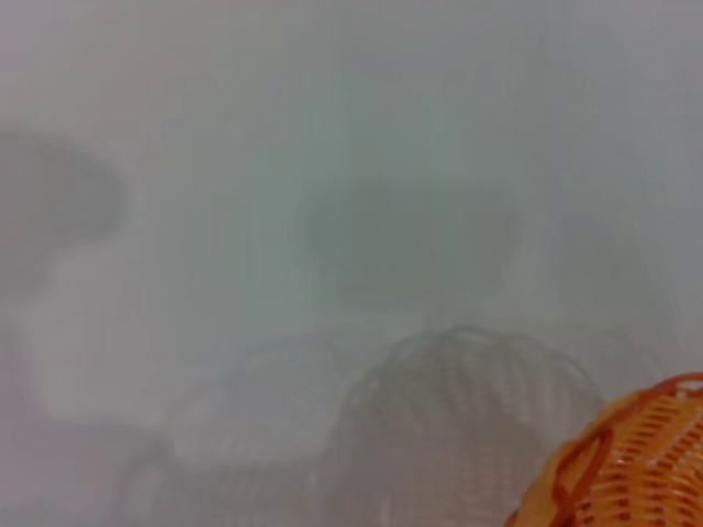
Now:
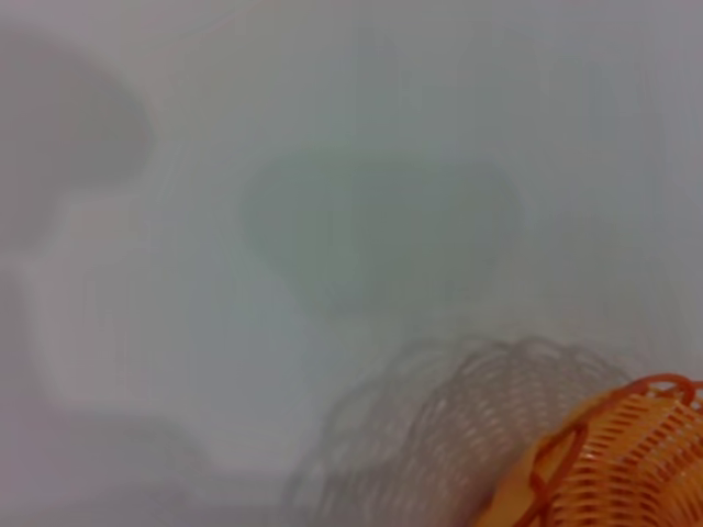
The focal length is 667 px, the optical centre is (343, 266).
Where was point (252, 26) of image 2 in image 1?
[283, 148]
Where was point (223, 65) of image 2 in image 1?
[265, 182]
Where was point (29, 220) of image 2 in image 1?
[140, 324]
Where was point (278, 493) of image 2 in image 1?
[340, 511]
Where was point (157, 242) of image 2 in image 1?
[230, 326]
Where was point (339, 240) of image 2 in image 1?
[368, 304]
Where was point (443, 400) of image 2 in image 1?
[468, 423]
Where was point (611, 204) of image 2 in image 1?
[603, 236]
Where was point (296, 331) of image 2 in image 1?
[341, 381]
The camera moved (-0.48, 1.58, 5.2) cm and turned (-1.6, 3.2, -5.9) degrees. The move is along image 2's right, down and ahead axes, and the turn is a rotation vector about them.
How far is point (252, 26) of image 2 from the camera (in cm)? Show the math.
In image 1: (283, 148)
Lens distortion: small
Corrected for the turn = (283, 148) rotated by (1.6, -3.2, 5.9) degrees = (258, 120)
Parallax in y = 120 - 26 = 94 px
Pixels from centre = 120 - 266 = -146 px
Depth = (focal length * move down - pixels from centre * move ahead) / parallax = (667 * 1.58 - (-146) * 5.2) / 94 = (1053.86 - (-759.2)) / 94 = 1813.06 / 94 = 19.3 cm
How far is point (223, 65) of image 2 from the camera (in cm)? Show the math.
In image 1: (265, 182)
Lens distortion: small
Corrected for the turn = (265, 182) rotated by (1.6, -3.2, 5.9) degrees = (237, 153)
Parallax in y = 153 - 65 = 88 px
Pixels from centre = 153 - 266 = -113 px
Depth = (focal length * move down - pixels from centre * move ahead) / parallax = (667 * 1.58 - (-113) * 5.2) / 88 = (1053.86 - (-587.6)) / 88 = 1641.46 / 88 = 18.7 cm
